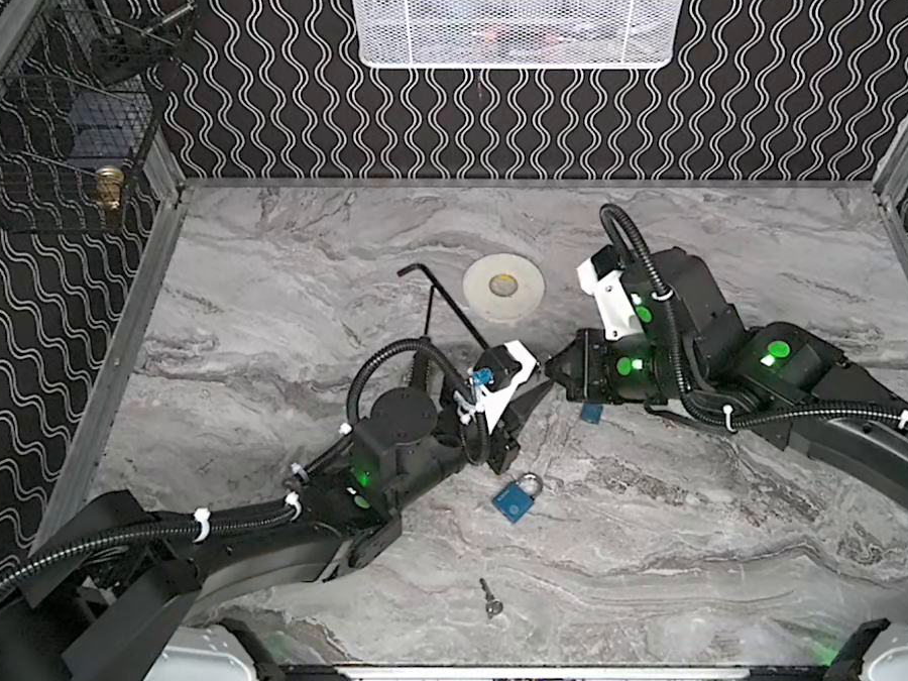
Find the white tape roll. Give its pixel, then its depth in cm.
(504, 289), 108.8 cm
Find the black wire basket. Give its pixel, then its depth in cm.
(62, 137), 95.2 cm
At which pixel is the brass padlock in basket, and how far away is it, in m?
(108, 177), 0.825 m
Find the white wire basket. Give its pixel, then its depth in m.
(554, 6), 0.617 m
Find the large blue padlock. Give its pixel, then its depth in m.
(518, 497), 0.889 m
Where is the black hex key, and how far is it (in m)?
(418, 266), 1.117 m
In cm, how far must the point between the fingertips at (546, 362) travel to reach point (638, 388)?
13.9
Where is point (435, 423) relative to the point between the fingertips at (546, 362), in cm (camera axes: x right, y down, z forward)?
-10.3, 3.3, -13.4
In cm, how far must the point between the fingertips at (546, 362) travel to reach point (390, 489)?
20.9
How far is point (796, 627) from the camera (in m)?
0.815
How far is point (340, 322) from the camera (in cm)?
105.9
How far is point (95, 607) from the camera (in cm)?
49.7
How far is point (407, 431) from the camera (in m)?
0.626
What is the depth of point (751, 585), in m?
0.840
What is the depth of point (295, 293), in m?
1.093
